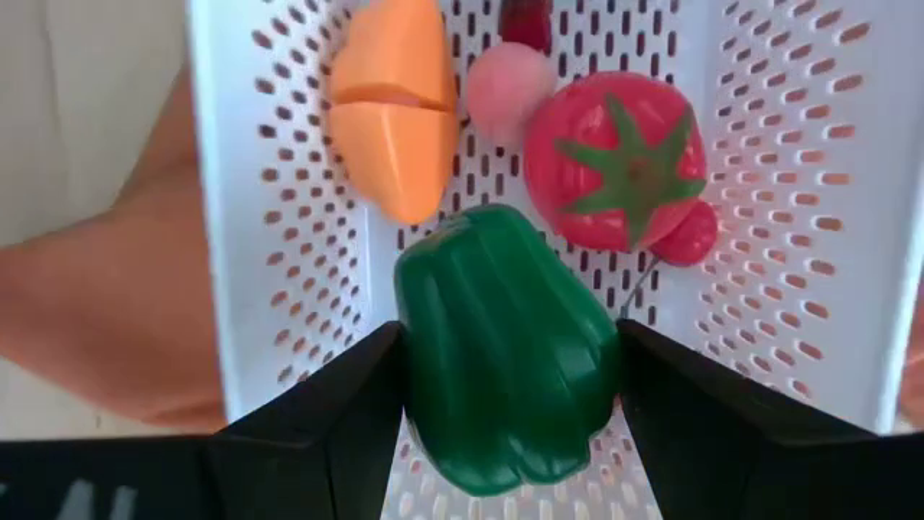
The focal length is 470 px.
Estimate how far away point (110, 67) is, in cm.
18.7
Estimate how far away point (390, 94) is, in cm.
13.9
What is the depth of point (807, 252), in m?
0.121
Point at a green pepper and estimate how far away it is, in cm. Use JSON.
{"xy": [503, 347], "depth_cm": 8.3}
